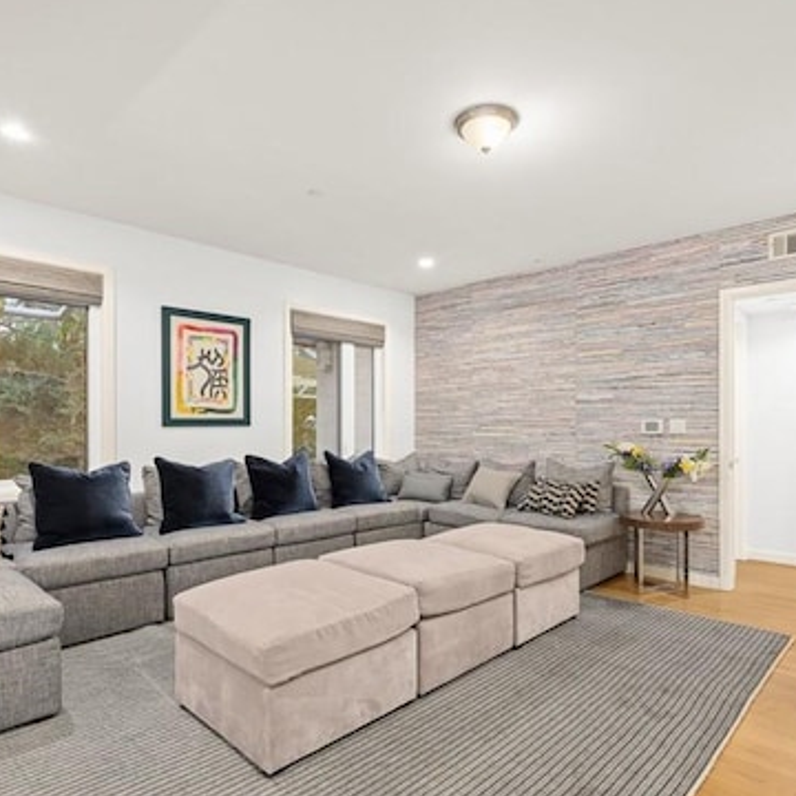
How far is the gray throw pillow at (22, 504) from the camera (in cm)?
335.2
